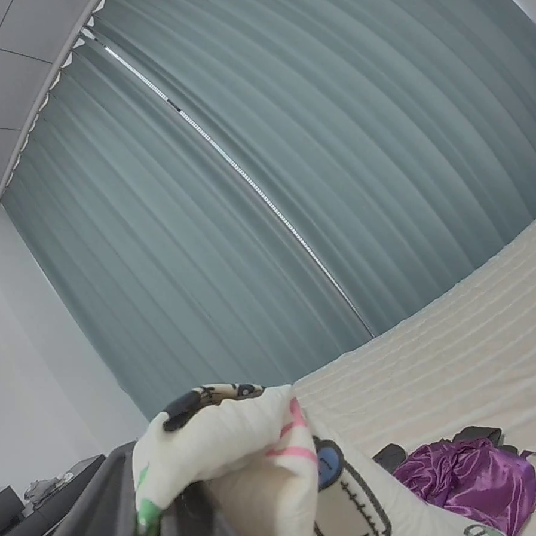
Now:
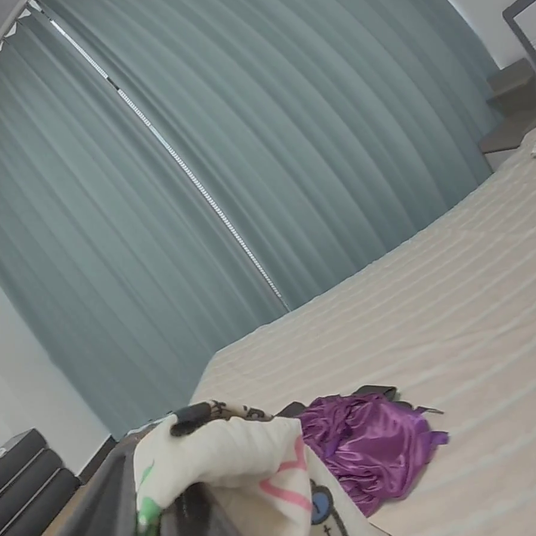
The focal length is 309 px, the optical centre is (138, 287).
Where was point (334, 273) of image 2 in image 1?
[420, 295]
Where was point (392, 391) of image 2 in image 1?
[497, 433]
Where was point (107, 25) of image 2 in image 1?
[163, 48]
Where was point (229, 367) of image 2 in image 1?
[312, 399]
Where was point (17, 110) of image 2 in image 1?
[80, 139]
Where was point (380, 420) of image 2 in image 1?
[489, 470]
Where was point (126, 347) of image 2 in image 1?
[198, 373]
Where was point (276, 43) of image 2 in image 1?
[338, 51]
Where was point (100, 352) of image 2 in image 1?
[171, 378]
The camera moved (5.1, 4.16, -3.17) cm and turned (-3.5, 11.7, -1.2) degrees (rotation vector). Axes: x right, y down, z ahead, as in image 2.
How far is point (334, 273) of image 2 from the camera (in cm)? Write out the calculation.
Match in image 1: (420, 295)
Lens distortion: too large to triangulate
Estimated depth: about 134.8 cm
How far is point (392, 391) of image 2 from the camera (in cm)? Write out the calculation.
Match in image 1: (497, 433)
Lens distortion: too large to triangulate
Estimated depth: about 44.4 cm
